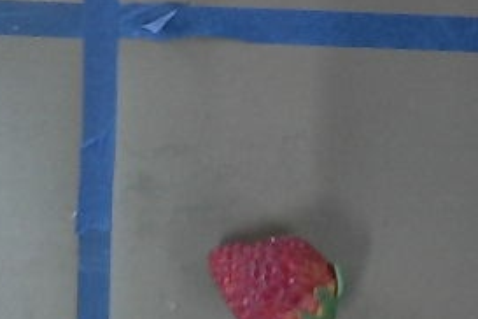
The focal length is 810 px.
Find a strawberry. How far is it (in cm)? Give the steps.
Pixel: (282, 291)
Endpoints: (221, 293), (340, 293)
Size in the image = 340 − 221 = 119 px
Actual size ≈ 3.3 cm
Distance = focal length × actual size ÷ size in the image = 810 × 3.3 ÷ 119 = 22.5 cm
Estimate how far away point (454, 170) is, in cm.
23.9
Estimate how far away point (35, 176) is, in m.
0.24
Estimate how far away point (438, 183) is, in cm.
24.0
